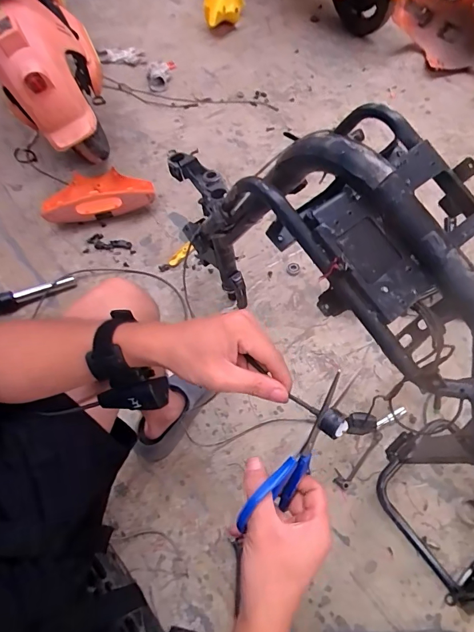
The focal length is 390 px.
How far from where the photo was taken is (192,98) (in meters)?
1.411

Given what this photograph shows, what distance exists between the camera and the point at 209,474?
2.609 feet

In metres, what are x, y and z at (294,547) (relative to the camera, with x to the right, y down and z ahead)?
(0.046, 0.183, 0.313)

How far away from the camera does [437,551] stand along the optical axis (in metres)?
0.736

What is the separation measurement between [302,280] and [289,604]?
0.787 metres

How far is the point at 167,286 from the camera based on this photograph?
3.330 feet

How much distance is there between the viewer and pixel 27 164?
3.951 feet

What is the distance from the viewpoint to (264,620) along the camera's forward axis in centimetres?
29.8

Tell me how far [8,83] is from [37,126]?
15.0cm

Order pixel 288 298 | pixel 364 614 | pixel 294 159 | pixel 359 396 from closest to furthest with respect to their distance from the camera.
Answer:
pixel 294 159 → pixel 364 614 → pixel 359 396 → pixel 288 298

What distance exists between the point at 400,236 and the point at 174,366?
0.268m

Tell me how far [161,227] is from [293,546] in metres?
0.931

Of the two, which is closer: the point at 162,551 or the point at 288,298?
the point at 162,551

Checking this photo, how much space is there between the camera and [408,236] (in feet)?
1.349

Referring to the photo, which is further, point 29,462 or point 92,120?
point 92,120

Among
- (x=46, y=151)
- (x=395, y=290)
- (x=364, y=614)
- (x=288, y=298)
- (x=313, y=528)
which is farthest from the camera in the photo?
(x=46, y=151)

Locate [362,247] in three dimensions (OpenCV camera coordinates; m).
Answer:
(0.131, -0.071, 0.410)

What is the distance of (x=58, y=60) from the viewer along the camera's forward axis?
108.3 cm

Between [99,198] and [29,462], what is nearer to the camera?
[29,462]

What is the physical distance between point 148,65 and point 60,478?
151.7 cm

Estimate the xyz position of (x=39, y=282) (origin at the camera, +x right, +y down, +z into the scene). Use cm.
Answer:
(-50.6, -8.6, 101.2)

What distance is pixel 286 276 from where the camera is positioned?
101.8cm

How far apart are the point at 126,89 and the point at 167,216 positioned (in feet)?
2.085
